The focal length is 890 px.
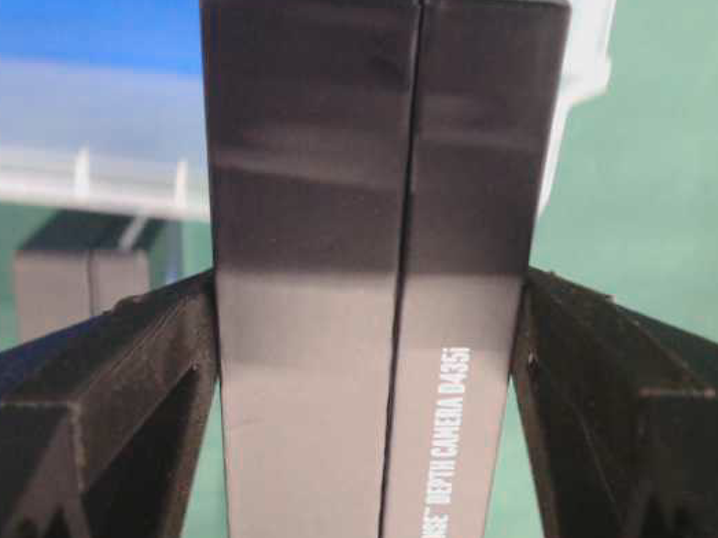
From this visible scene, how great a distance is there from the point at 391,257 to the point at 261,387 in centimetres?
3.2

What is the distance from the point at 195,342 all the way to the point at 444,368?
3.9 cm

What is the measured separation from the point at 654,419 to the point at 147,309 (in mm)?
71

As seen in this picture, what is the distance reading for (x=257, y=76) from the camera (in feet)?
0.367

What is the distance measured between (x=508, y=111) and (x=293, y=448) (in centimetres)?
6.9

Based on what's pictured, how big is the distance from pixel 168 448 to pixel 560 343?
0.057 metres

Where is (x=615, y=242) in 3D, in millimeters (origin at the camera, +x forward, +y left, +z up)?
(455, -131, 14)

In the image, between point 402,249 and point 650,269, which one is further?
point 650,269

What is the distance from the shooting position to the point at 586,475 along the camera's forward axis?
0.401ft

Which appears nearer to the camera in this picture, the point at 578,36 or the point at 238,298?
the point at 238,298

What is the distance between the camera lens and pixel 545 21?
11.1 centimetres

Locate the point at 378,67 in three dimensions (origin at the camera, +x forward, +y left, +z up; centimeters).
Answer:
(11.2, -0.2, 2.5)

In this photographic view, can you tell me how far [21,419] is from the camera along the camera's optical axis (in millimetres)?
90

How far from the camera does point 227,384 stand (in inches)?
5.59

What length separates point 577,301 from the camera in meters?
0.128

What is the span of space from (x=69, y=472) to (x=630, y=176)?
39.5 centimetres

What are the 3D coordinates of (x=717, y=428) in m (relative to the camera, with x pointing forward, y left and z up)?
(0.086, -0.035, -0.015)

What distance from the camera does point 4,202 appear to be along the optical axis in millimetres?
438

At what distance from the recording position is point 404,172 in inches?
4.76

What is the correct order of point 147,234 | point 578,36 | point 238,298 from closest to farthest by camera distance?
point 238,298 → point 578,36 → point 147,234

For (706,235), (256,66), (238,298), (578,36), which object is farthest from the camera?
(706,235)

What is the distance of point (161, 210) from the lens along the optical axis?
28.1cm
